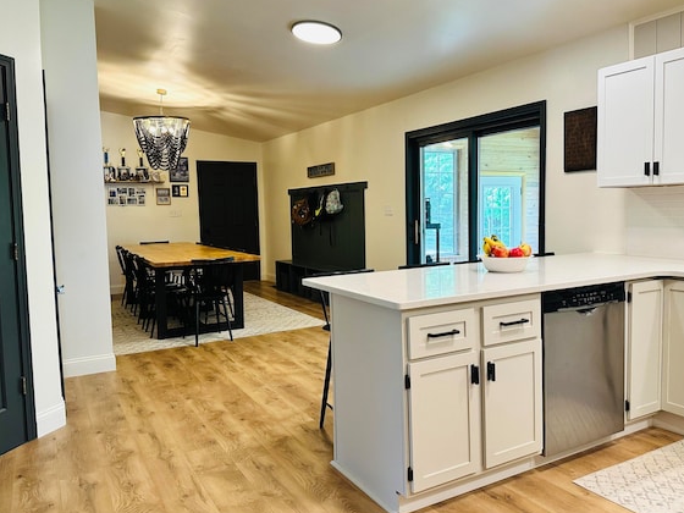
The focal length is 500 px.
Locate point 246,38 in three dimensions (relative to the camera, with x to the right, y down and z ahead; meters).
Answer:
(-0.81, -1.85, 4.23)

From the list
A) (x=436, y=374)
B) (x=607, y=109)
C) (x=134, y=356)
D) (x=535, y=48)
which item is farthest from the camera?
(x=134, y=356)

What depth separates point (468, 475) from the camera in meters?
2.17

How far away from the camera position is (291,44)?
14.0 feet

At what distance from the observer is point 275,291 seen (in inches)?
319

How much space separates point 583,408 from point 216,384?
2.51m

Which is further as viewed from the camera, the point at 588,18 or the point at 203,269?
the point at 203,269

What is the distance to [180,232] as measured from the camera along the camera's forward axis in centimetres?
846

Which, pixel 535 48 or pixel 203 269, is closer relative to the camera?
pixel 535 48

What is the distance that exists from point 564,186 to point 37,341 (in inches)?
148

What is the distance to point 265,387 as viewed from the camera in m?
3.69

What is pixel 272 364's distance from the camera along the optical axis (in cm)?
423

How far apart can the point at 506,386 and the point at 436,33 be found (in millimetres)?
2752

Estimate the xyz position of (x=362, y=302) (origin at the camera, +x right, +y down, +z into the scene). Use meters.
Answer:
(0.09, 0.20, 2.20)

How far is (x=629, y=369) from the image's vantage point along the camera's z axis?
267cm

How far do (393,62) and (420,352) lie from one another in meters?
3.29

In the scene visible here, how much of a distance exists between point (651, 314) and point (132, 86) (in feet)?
19.6

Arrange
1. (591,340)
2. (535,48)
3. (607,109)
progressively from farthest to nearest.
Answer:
(535,48), (607,109), (591,340)

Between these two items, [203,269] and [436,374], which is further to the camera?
[203,269]

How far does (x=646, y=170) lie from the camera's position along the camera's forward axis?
9.88 ft

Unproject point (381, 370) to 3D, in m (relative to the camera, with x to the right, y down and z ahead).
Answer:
(0.17, 0.48, 2.11)

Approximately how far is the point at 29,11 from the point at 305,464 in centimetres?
289

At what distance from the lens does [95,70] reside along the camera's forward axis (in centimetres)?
399
